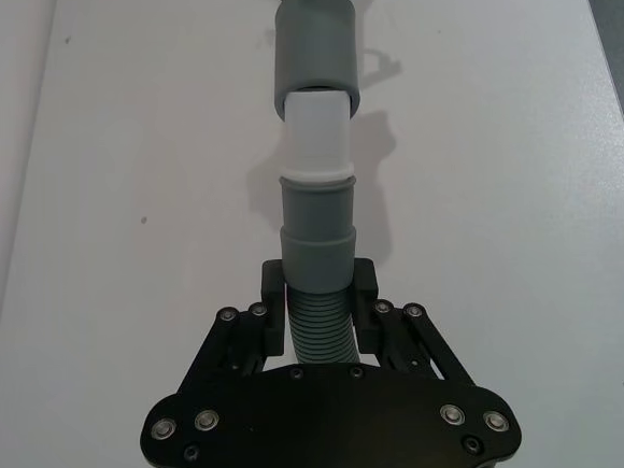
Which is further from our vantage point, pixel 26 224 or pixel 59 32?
pixel 59 32

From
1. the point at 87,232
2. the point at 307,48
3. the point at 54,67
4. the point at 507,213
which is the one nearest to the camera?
the point at 307,48

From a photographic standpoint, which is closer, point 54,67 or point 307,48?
point 307,48

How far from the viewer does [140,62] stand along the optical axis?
15.15 inches

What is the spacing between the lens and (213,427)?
0.09m

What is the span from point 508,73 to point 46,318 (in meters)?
0.36

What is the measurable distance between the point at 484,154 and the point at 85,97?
352mm

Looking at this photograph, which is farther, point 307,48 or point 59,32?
point 59,32

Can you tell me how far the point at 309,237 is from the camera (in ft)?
0.48

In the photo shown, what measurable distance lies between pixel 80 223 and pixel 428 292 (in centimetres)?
26.6

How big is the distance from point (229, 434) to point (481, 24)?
30.3 centimetres

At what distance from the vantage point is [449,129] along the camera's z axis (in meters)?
0.27

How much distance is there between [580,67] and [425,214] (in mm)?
133

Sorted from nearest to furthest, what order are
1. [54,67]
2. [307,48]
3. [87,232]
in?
[307,48] → [87,232] → [54,67]

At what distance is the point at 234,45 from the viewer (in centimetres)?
35.7

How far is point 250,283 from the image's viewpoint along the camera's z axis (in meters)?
0.27

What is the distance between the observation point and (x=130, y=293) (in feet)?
0.94

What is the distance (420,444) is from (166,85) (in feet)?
1.17

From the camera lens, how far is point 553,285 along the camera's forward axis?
21.9 centimetres

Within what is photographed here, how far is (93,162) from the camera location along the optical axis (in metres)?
0.35

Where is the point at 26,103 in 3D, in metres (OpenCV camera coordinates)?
(-0.287, -0.131, 0.413)

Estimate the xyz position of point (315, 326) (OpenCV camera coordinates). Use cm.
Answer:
(0.1, 3.3, 15.2)

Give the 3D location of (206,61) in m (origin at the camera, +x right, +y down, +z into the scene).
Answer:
(-0.091, -0.148, 0.359)
